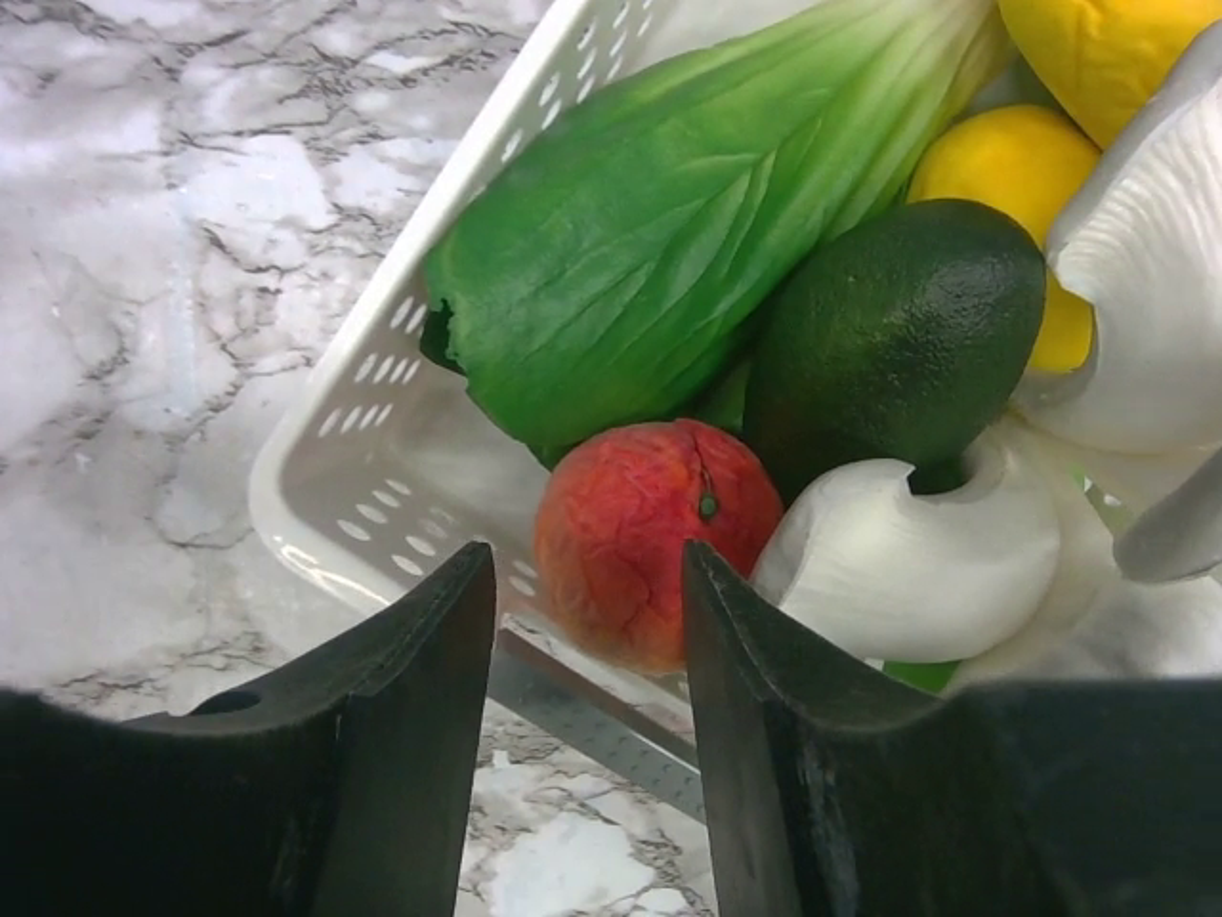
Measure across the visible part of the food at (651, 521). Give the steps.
Actual size ≈ 6.0 cm
Edges: (569, 634), (718, 431)
Apparent size = √((718 - 569)² + (634 - 431)²) = 252 px
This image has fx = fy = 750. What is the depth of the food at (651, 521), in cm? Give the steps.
Distance from the camera = focal length × actual size / apparent size = 750 × 6.0 / 252 = 17.9 cm
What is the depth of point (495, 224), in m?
0.157
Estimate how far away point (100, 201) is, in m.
0.223
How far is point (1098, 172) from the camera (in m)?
0.136
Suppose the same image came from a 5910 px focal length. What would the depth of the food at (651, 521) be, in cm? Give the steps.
Distance from the camera = focal length × actual size / apparent size = 5910 × 6.0 / 252 = 140.7 cm
